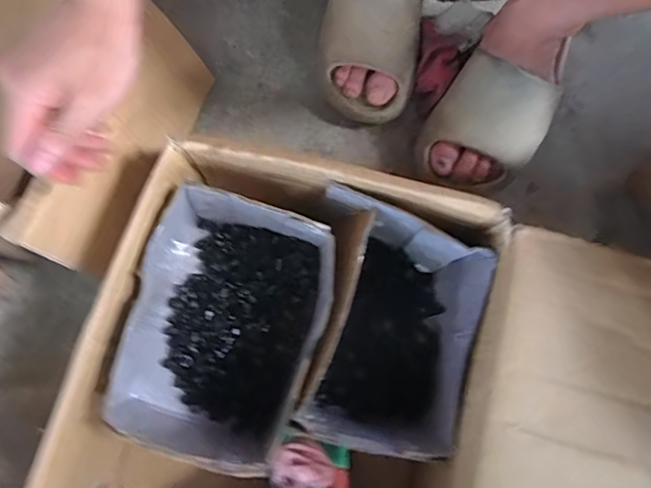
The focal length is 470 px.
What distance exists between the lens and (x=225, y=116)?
53.8 centimetres

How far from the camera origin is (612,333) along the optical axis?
377 millimetres

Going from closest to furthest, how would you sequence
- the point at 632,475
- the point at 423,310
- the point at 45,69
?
the point at 45,69, the point at 632,475, the point at 423,310

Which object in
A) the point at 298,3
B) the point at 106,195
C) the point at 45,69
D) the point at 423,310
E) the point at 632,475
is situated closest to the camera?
the point at 45,69

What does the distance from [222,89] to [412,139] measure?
0.230m

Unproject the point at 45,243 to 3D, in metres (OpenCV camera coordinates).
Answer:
(-0.232, 0.000, 0.368)

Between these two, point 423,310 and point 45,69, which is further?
point 423,310

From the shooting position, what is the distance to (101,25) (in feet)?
0.948

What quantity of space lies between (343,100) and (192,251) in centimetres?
23.5

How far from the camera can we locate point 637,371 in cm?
37.0

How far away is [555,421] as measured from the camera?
0.363m

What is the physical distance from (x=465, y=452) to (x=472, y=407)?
0.031 m

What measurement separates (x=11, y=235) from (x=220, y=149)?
0.602 ft

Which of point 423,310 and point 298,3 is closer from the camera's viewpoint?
point 423,310

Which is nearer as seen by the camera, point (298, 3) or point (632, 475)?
point (632, 475)

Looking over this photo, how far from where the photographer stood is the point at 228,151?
1.264 feet

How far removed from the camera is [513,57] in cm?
47.0

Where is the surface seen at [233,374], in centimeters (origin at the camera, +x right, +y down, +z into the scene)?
(-8.8, 12.2, 44.0)

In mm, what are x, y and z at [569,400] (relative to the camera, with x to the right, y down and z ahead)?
(176, 113, 368)

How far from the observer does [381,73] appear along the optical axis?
1.695 feet

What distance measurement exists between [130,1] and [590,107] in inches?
20.63

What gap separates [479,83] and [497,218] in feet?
0.575

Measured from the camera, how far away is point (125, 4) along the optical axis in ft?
0.972
